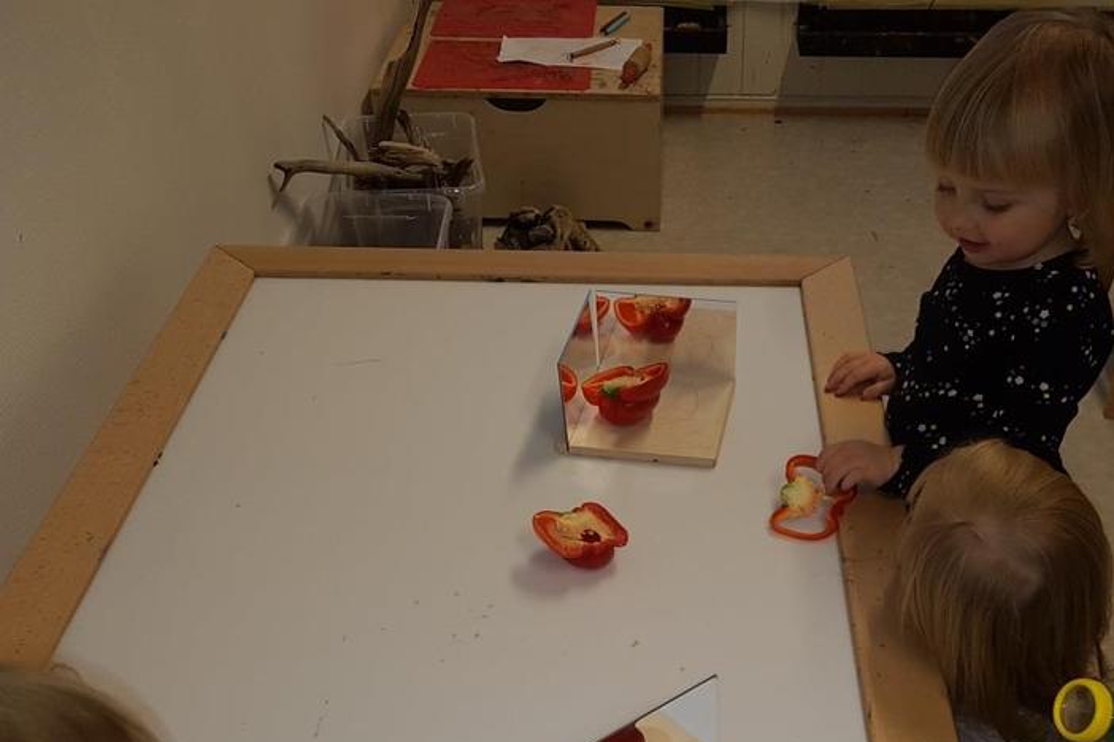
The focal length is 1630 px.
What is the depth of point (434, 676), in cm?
128.3
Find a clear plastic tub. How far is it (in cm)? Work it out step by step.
Pixel: (445, 145)
Edges: (353, 116), (484, 197)
Span in pixels = sqrt((484 - 353)^2 + (197 - 116)^2) = 154 px
Physical span ≈ 23.9 cm
Depth = focal length * physical span / span in pixels = 1630 * 23.9 / 154 = 253.0 cm
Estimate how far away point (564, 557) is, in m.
1.373
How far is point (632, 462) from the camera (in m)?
1.499
